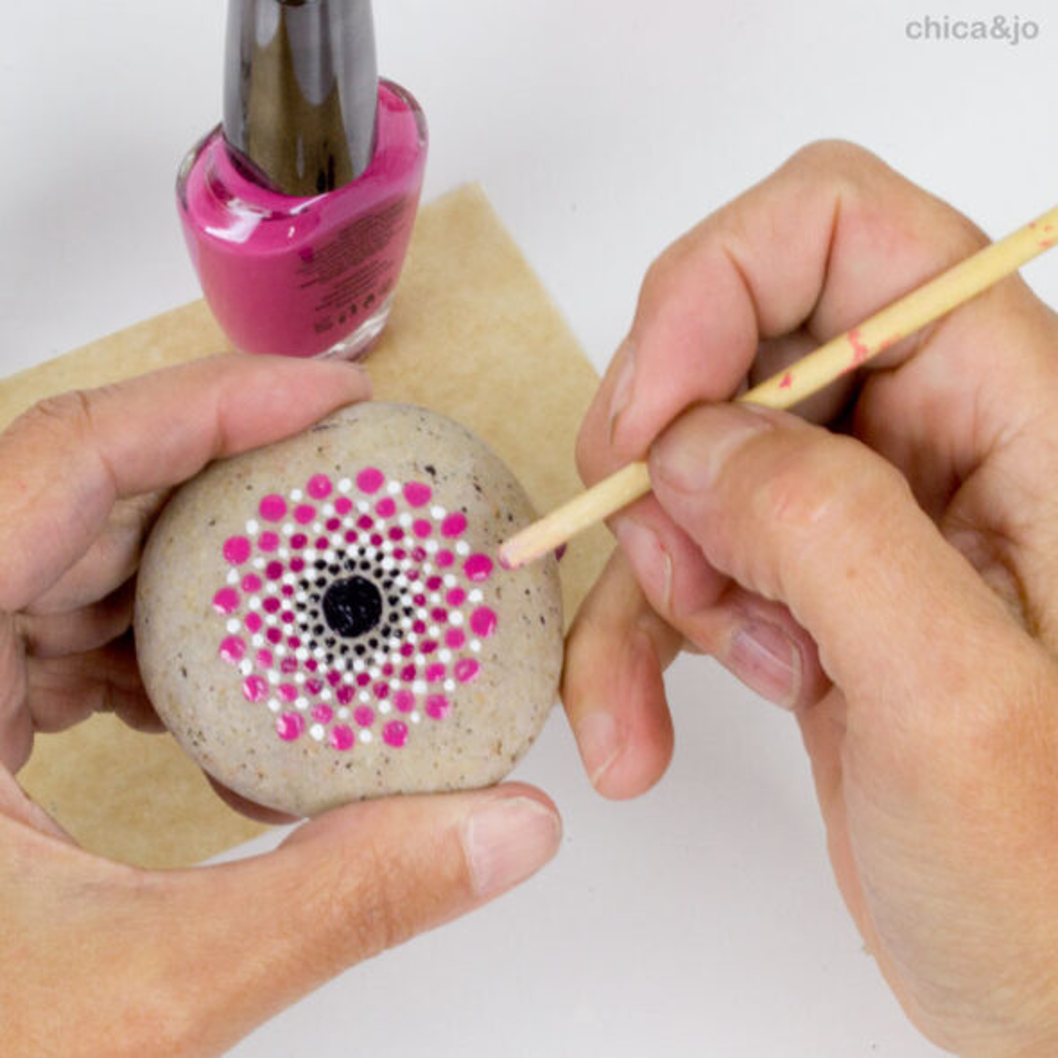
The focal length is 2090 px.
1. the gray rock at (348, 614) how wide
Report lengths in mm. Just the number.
68
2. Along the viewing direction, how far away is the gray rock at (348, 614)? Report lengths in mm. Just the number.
334
